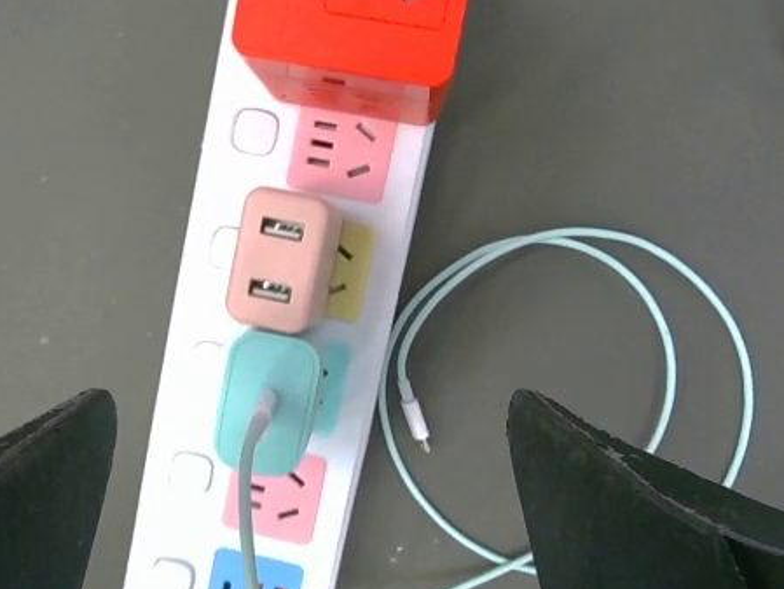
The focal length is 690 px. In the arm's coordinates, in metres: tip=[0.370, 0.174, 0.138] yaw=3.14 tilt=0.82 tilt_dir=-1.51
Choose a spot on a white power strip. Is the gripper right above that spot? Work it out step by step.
White power strip: at (178, 584)
Going straight down, the gripper lands at: (326, 367)
Error right in the image ≈ -0.058 m
Error up in the image ≈ -0.088 m
Image right, in the arm's axes = (cos(yaw), sin(yaw)) = (cos(3.14), sin(3.14)) = (-1.000, 0.002)
Image up, in the arm's axes = (-sin(yaw), cos(yaw)) = (-0.002, -1.000)
Move = error right * image right + error up * image up = -0.058 * (-1.000, 0.002) + (-0.088) * (-0.002, -1.000) = (0.058, 0.088) m
New position = tip + move = (0.370, 0.174) + (0.058, 0.088) = (0.428, 0.262) m
Distance to move = sqrt(0.058^2 + 0.088^2) = 0.105 m
Lined up (within 0.02 m)? 0.105 >= 0.02, so no
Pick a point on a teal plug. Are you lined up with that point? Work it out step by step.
Teal plug: at (280, 364)
Going straight down, the gripper lands at: (326, 367)
Error right in the image ≈ -0.013 m
Error up in the image ≈ 0.002 m
Image right, in the arm's axes = (cos(yaw), sin(yaw)) = (cos(3.14), sin(3.14)) = (-1.000, 0.002)
Image up, in the arm's axes = (-sin(yaw), cos(yaw)) = (-0.002, -1.000)
Move = error right * image right + error up * image up = -0.013 * (-1.000, 0.002) + 0.002 * (-0.002, -1.000) = (0.013, -0.002) m
New position = tip + move = (0.370, 0.174) + (0.013, -0.002) = (0.383, 0.172) m
Distance to move = sqrt(0.013^2 + (-0.002)^2) = 0.013 m
Lined up (within 0.02 m)? 0.013 < 0.02, so yes
